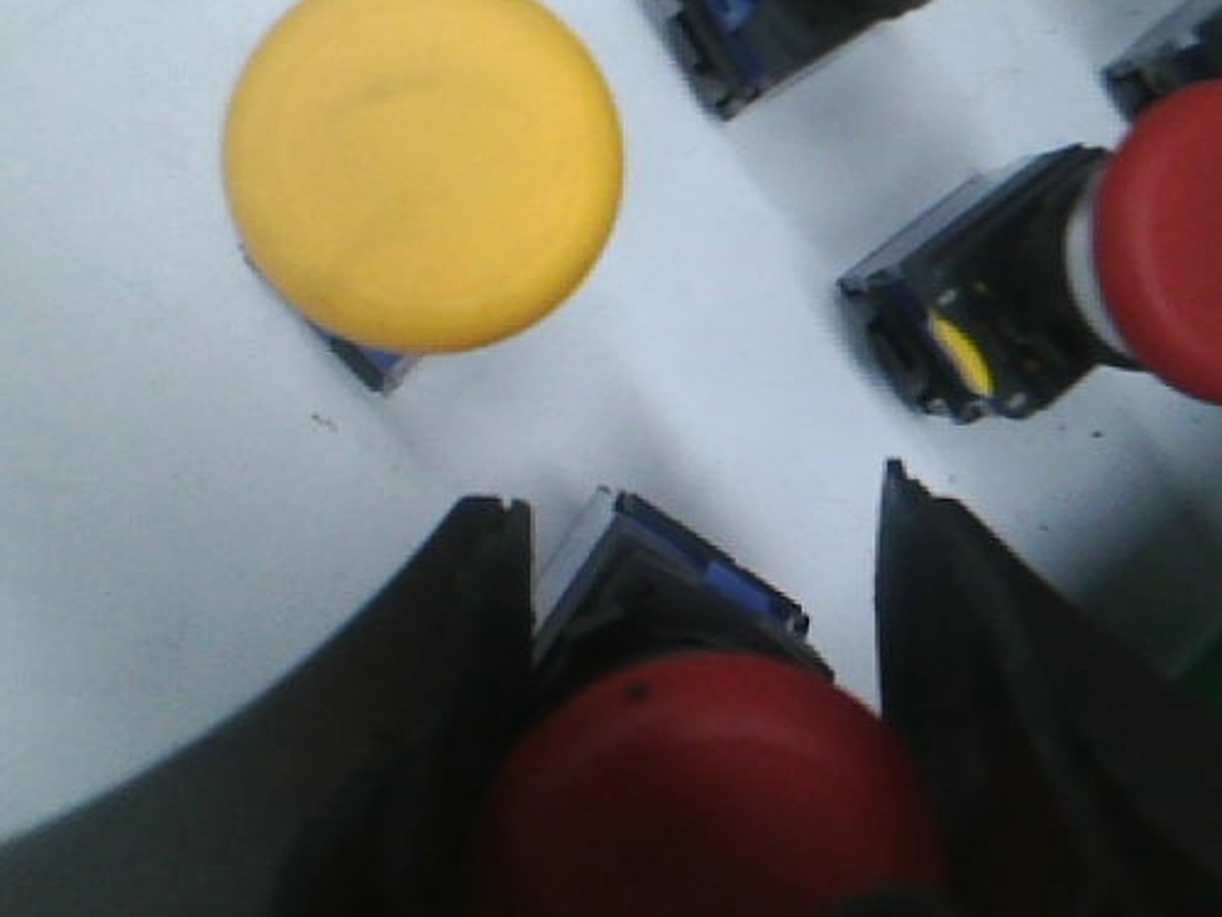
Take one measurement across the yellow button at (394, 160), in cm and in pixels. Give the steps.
True size ≈ 3.7 cm
Edge pixels: (226, 160), (619, 160)
Size in pixels = 619 - 226 = 393 px
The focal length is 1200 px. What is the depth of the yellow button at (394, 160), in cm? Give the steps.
Depth = focal length × true size / size in pixels = 1200 × 3.7 / 393 = 11.3 cm
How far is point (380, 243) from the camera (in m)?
0.12
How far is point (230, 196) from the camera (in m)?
0.12
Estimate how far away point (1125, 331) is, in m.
0.14
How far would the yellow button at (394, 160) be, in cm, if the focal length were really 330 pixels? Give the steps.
Depth = focal length × true size / size in pixels = 330 × 3.7 / 393 = 3.1 cm
